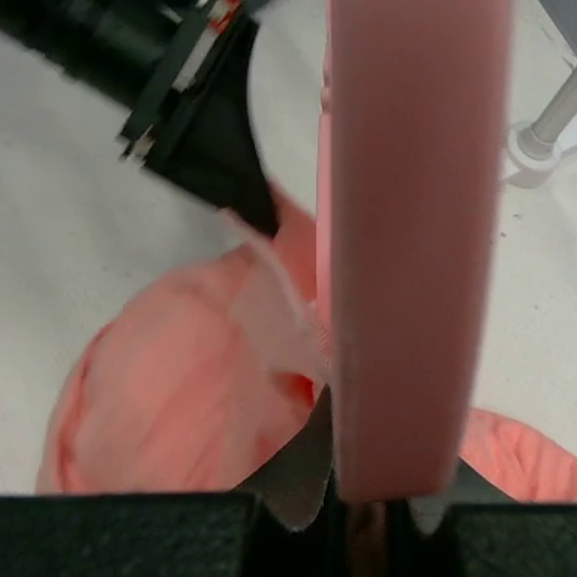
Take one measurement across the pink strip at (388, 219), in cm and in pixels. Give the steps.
Actual size ~ 1.4 cm
Edge pixels: (331, 219), (493, 219)
Apparent size = 493 - 331 = 162 px
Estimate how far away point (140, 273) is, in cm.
42.5
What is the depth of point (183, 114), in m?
0.304
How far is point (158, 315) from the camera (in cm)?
38.6
